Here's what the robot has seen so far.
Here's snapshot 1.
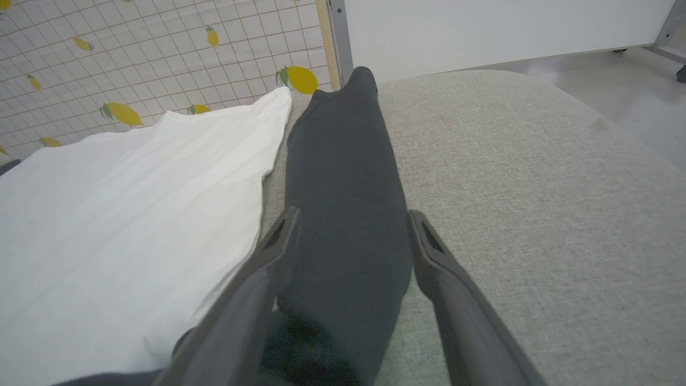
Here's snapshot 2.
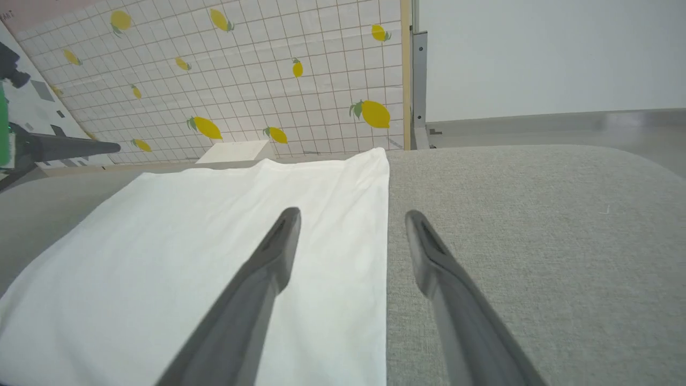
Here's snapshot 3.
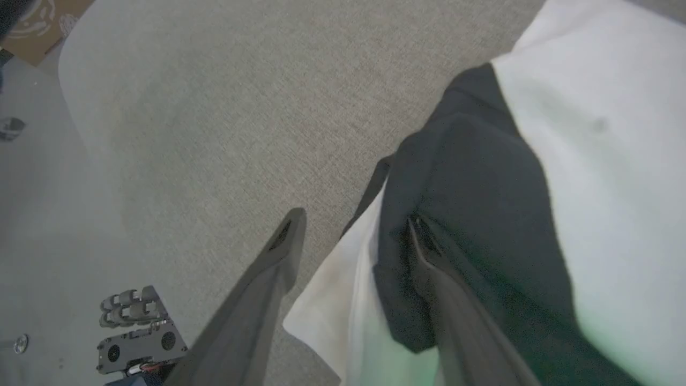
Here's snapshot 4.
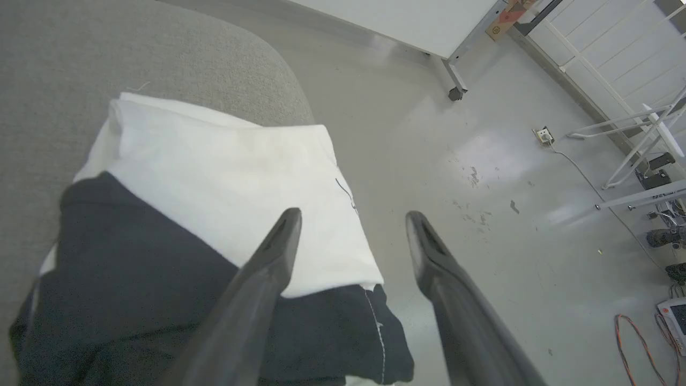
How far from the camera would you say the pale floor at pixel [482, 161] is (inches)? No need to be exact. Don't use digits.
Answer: forty-two inches
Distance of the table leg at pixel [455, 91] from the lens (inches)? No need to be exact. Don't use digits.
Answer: forty-five inches
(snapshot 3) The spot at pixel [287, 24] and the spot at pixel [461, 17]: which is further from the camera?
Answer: the spot at pixel [287, 24]
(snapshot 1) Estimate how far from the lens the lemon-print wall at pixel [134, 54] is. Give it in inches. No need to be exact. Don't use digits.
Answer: twenty-seven inches
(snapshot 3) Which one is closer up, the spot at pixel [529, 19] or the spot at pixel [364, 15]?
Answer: the spot at pixel [529, 19]
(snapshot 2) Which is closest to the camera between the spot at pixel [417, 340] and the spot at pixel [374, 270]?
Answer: the spot at pixel [417, 340]
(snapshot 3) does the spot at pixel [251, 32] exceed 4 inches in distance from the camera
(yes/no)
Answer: yes
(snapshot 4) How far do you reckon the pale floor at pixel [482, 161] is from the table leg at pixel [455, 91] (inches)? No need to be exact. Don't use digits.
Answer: thirteen inches
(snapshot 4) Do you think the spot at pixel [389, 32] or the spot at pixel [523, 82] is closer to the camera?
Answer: the spot at pixel [389, 32]
